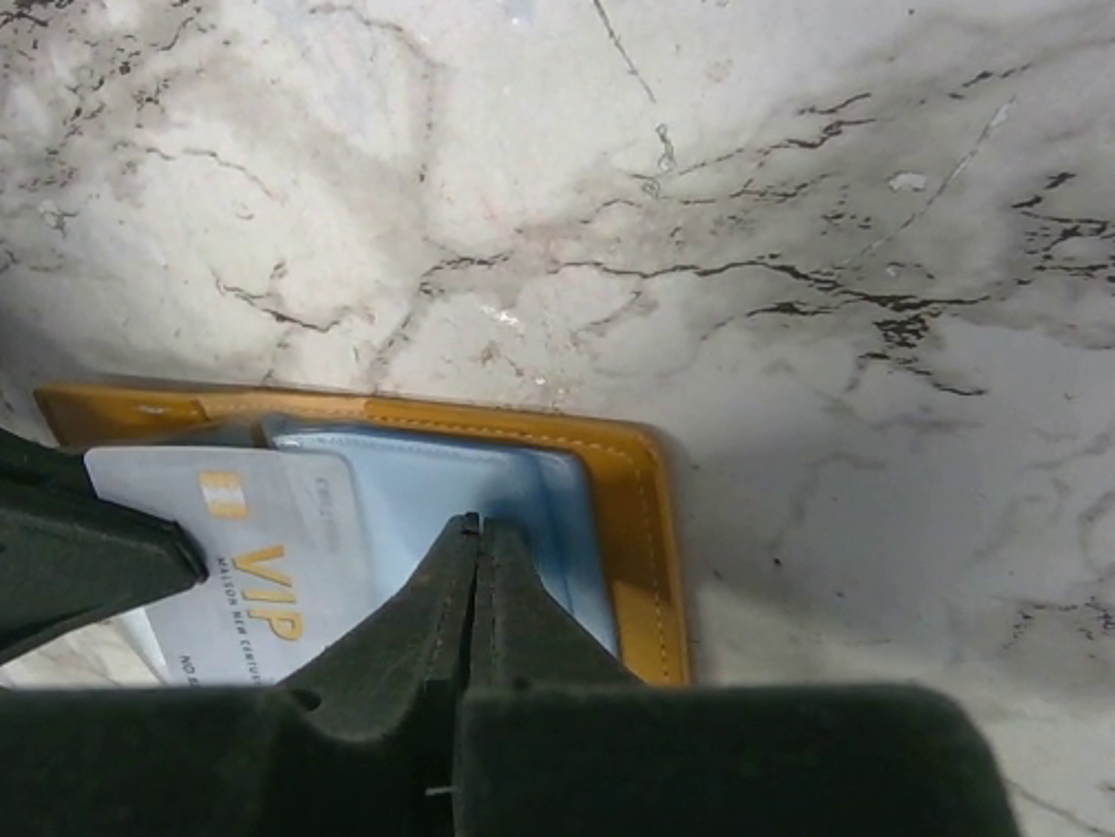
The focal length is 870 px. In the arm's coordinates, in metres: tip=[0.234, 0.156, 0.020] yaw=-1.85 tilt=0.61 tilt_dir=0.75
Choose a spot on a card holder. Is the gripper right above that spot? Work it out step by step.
Card holder: pixel (639, 520)
Spot straight below the gripper: (516, 508)
Error right in the image ≈ 0.025 m
Error up in the image ≈ 0.009 m
Image right, in the arm's axes = (cos(yaw), sin(yaw)) = (cos(-1.85), sin(-1.85)) = (-0.276, -0.961)
Image up, in the arm's axes = (-sin(yaw), cos(yaw)) = (0.961, -0.276)
Move = error right * image right + error up * image up = 0.025 * (-0.276, -0.961) + 0.009 * (0.961, -0.276) = (0.002, -0.027) m
New position = tip + move = (0.234, 0.156) + (0.002, -0.027) = (0.236, 0.129) m
Distance to move = sqrt(0.002^2 + (-0.027)^2) = 0.027 m
Lined up (within 0.02 m)? 0.027 >= 0.02, so no
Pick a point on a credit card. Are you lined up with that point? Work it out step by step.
Credit card: pixel (248, 531)
Spot straight below the gripper: (516, 508)
Error right in the image ≈ -0.054 m
Error up in the image ≈ -0.015 m
Image right, in the arm's axes = (cos(yaw), sin(yaw)) = (cos(-1.85), sin(-1.85)) = (-0.276, -0.961)
Image up, in the arm's axes = (-sin(yaw), cos(yaw)) = (0.961, -0.276)
Move = error right * image right + error up * image up = -0.054 * (-0.276, -0.961) + (-0.015) * (0.961, -0.276) = (0.000, 0.056) m
New position = tip + move = (0.234, 0.156) + (0.000, 0.056) = (0.234, 0.212) m
Distance to move = sqrt(0.000^2 + 0.056^2) = 0.056 m
Lined up (within 0.02 m)? 0.056 >= 0.02, so no
